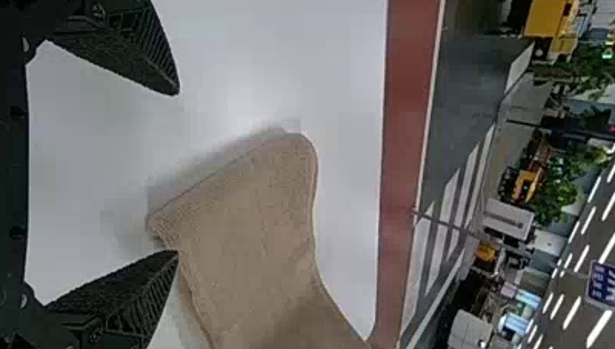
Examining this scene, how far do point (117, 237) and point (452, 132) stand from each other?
4.194 m

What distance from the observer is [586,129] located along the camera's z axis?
17.697ft

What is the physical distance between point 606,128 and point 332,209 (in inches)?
263.75

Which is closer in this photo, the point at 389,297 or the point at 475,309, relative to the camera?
the point at 389,297

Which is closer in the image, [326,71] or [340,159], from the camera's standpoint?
[326,71]

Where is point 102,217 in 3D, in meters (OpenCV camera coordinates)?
(-0.153, 0.032, 0.247)

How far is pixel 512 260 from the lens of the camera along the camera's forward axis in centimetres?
922.3

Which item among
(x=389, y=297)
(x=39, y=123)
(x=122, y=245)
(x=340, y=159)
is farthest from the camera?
(x=389, y=297)

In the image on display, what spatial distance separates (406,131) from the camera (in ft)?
9.544

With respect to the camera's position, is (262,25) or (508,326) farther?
(508,326)

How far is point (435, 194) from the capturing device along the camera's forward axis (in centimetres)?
408.8

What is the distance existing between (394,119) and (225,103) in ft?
8.161

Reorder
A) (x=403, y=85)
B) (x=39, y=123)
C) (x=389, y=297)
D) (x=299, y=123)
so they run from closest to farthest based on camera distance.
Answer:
(x=39, y=123)
(x=299, y=123)
(x=403, y=85)
(x=389, y=297)

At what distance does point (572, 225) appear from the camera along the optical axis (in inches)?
392.33

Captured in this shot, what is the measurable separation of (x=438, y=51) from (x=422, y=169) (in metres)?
1.161

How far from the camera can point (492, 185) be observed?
747.6cm

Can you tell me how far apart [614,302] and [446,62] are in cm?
234.0

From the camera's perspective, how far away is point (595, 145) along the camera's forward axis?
9.854m

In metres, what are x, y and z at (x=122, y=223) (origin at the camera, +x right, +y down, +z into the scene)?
(-0.146, 0.039, 0.261)

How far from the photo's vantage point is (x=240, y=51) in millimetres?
300

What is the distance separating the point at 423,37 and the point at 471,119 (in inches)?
90.12

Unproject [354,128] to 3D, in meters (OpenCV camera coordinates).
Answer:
(0.069, -0.067, 0.486)

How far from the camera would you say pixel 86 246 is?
24.4 cm
